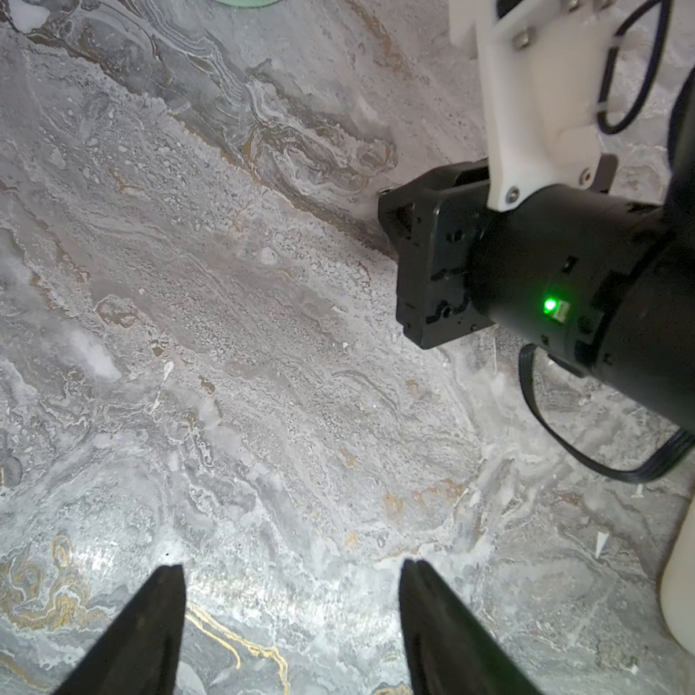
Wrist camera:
Input: Check whether the screw at pixel (523, 37) sits less than 230 mm away from the jaw tips.
a. No
b. Yes
Output: b
